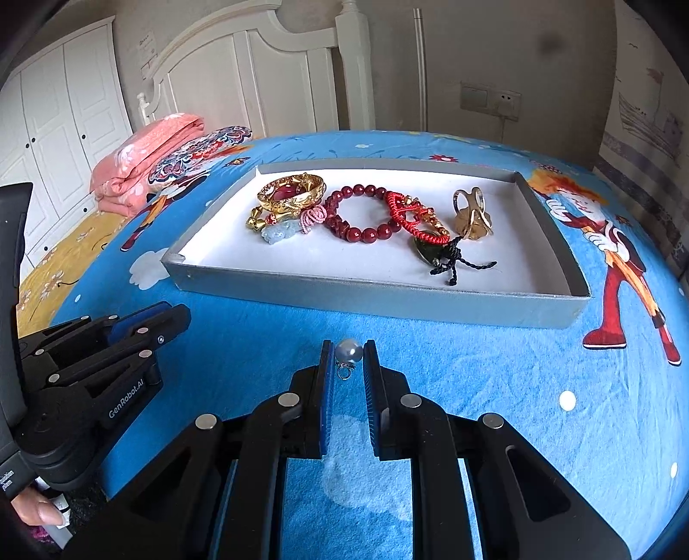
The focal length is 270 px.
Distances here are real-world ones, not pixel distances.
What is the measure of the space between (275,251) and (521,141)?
0.766 m

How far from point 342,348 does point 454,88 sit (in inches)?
31.17

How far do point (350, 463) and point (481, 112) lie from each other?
830 millimetres

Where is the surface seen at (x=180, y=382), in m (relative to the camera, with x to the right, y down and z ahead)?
(-0.104, 0.061, 0.135)

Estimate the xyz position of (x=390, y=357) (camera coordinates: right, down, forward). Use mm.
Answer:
(24, 39, 137)

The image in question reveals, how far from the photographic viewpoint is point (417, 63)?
0.491 meters

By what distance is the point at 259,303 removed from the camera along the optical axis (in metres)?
0.173

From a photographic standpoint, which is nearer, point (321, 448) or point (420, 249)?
point (321, 448)

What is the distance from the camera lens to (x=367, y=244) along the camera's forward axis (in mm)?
200

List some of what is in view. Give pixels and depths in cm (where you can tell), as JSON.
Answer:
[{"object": "patterned pillow", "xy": [198, 157]}, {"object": "gold bangle", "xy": [293, 196]}, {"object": "red cord bracelet", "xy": [416, 216]}, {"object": "white pearl earring", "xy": [349, 350], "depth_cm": 11.8}, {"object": "grey shallow tray", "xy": [379, 297], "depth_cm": 14.0}, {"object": "folded pink quilt", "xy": [142, 155], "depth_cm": 73.9}]

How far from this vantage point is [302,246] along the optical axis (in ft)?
0.677

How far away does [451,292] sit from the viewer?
12.4 centimetres

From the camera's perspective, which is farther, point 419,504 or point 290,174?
point 290,174

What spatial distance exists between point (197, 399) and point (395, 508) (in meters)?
0.120

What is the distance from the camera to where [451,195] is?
0.773 feet

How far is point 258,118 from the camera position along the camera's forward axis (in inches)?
33.57

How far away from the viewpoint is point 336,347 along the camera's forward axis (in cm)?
12.0

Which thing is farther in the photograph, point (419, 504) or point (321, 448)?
point (321, 448)
